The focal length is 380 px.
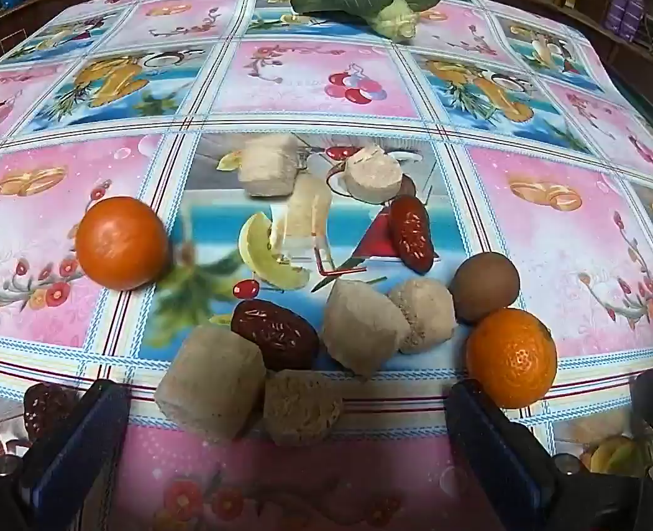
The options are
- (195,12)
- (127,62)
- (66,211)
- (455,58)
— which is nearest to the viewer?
(66,211)

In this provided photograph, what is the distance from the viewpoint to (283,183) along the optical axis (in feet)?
0.52

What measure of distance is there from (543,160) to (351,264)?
15.8cm

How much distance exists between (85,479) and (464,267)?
13.3 cm

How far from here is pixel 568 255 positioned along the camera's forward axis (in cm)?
16.2

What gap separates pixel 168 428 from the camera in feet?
0.34

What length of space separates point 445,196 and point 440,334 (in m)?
0.08

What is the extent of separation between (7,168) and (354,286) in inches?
8.68

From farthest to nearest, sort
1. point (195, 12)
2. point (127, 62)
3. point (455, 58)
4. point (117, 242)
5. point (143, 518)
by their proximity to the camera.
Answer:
point (195, 12)
point (455, 58)
point (127, 62)
point (117, 242)
point (143, 518)

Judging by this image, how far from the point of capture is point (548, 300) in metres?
0.14

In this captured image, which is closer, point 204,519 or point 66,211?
point 204,519

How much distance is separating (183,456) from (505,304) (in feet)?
0.38

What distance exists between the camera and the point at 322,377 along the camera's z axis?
4.13 inches

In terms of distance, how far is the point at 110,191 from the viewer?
161 mm

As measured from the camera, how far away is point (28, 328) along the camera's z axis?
4.50 inches

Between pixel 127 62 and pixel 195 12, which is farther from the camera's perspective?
pixel 195 12

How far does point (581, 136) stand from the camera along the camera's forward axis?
24.4 centimetres

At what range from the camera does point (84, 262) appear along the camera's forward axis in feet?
0.37

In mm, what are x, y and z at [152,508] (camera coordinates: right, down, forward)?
(-48, 71, 86)

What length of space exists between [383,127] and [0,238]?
21.5 cm

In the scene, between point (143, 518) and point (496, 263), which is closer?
point (143, 518)

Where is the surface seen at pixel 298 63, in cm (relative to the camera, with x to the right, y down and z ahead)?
(-1.8, -14.9, 25.6)

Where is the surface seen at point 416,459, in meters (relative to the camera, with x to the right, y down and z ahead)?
(0.029, 0.058, 0.104)
